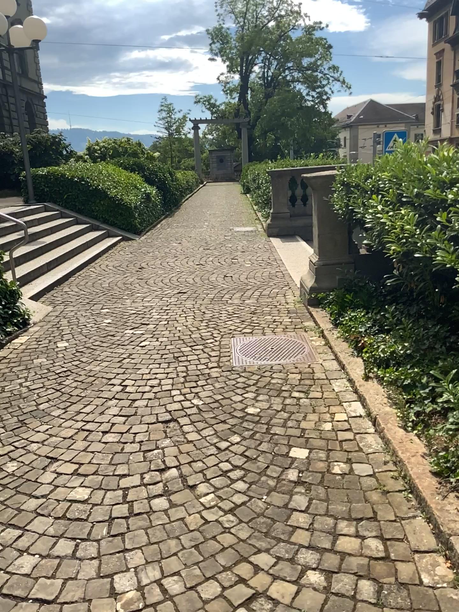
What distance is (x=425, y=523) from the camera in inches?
84.1

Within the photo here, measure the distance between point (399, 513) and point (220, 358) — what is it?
87.5 inches

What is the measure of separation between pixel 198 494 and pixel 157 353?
2.12m

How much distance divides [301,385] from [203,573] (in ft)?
6.03

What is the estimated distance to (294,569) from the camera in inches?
77.6

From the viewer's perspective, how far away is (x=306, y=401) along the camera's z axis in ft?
11.1

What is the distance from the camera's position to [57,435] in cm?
306

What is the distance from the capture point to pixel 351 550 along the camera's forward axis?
2045 millimetres

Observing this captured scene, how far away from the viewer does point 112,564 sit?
2029mm

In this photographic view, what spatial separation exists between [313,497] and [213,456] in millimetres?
628

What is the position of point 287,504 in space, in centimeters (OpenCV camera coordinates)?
(27, 95, 235)

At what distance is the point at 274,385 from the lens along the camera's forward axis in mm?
3660

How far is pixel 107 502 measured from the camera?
2.42 meters

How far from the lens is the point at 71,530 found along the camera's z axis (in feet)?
7.32

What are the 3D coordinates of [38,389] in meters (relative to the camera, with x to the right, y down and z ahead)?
(-1.41, 0.67, 3.76)

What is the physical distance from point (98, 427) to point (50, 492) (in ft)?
2.13

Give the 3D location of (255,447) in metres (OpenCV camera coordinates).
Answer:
(0.15, 0.83, 2.86)
